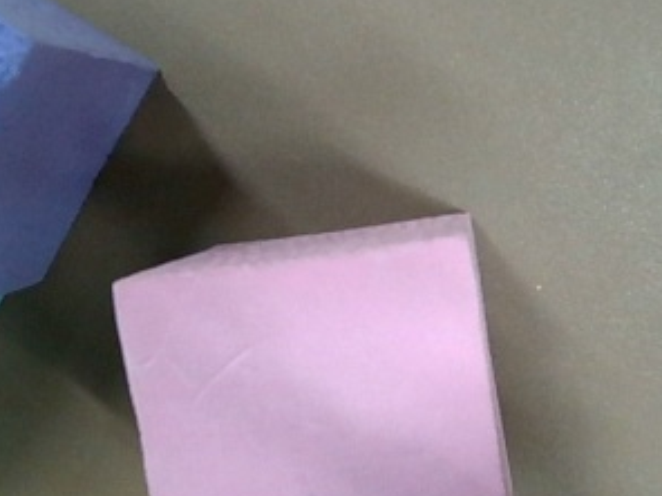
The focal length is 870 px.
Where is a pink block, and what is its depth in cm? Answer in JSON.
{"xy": [318, 416], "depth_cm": 12.9}
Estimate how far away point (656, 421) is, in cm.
19.0
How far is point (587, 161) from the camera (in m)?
0.187
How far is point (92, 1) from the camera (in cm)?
19.5
